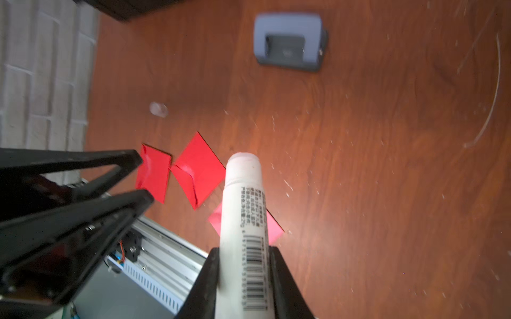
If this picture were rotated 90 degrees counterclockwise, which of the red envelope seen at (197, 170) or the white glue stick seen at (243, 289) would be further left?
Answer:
the red envelope
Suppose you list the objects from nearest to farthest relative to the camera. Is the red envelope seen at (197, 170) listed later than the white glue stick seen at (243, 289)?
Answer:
yes
